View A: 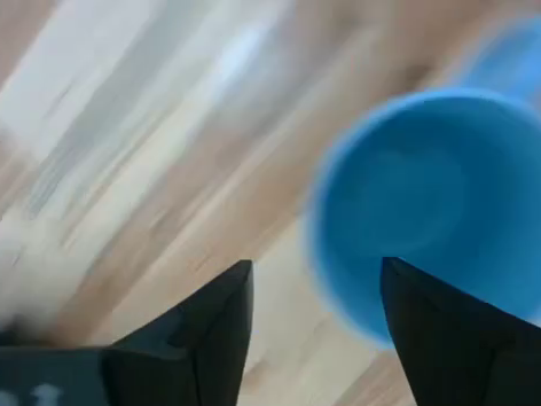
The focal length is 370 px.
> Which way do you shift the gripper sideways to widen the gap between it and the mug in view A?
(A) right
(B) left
B
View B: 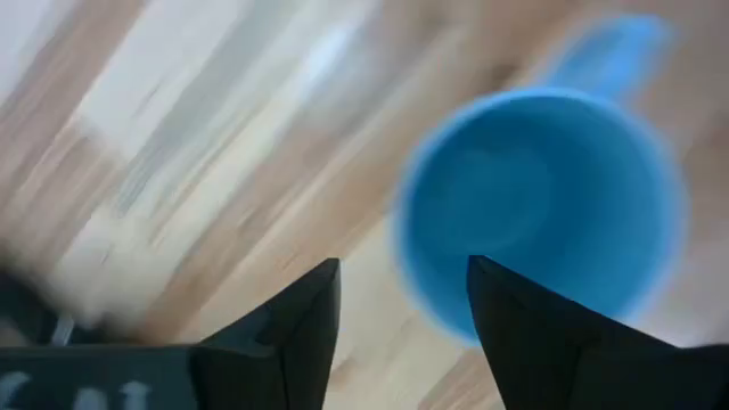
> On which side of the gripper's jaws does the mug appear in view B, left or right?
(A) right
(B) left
A
